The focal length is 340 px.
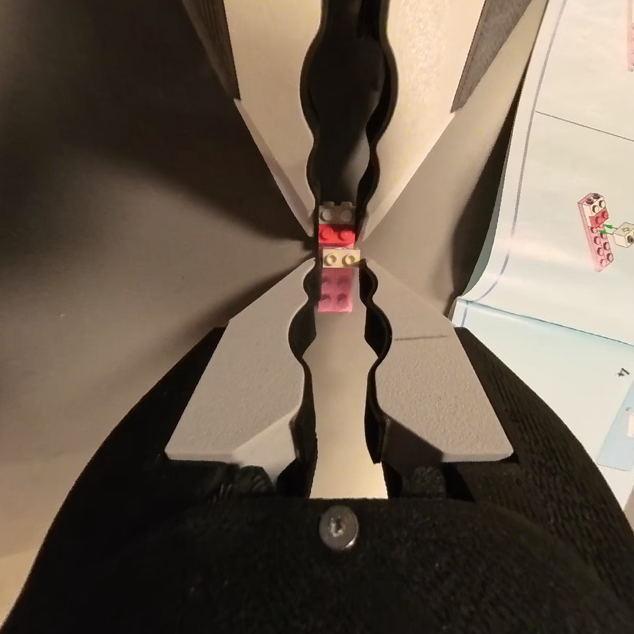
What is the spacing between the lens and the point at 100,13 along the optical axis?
13.9 cm

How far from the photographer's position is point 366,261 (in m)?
0.137

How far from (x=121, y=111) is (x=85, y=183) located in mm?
35

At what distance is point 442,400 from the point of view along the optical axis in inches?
2.90

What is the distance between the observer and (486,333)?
0.530 ft

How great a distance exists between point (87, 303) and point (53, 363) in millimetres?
34

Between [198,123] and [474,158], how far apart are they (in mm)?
125

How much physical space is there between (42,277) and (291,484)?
15.4cm

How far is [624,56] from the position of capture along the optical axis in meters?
0.133

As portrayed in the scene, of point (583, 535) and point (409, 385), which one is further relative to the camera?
point (409, 385)

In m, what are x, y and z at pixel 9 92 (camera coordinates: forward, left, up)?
(0.147, 0.129, 0.096)

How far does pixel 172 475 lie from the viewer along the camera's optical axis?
0.214ft

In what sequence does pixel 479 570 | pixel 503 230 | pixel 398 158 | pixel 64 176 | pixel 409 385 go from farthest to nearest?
pixel 64 176
pixel 503 230
pixel 398 158
pixel 409 385
pixel 479 570

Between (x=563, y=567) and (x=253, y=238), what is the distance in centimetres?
14.6

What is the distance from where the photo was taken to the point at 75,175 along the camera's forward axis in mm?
154

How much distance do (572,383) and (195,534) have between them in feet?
0.612

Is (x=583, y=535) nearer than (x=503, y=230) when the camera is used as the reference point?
Yes

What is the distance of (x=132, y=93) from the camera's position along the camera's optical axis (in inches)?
5.73

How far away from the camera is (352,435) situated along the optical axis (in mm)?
178

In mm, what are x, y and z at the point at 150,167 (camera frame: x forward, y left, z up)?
(152, 73, 67)

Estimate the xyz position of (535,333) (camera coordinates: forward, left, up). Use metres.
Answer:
(0.161, -0.109, -0.008)

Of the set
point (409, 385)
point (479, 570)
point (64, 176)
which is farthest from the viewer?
point (64, 176)

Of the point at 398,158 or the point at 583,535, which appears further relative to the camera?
the point at 398,158
